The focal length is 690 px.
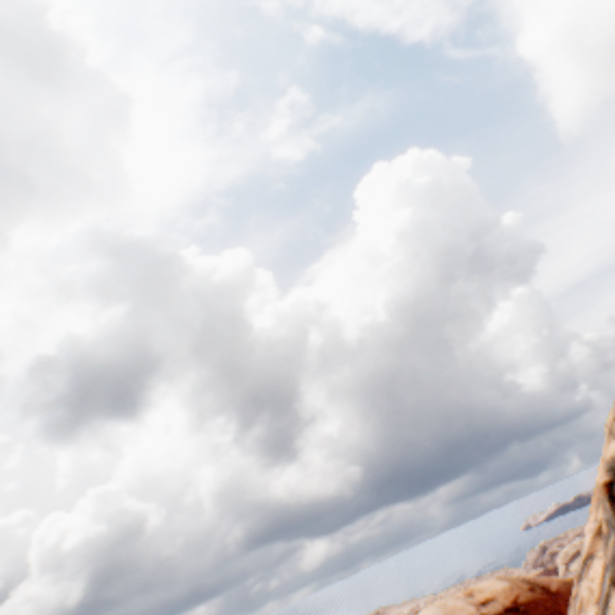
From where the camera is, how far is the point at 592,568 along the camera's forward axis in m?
20.4

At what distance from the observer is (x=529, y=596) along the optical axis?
2668 cm

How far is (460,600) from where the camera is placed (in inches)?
1093

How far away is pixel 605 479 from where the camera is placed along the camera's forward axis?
65.0 ft
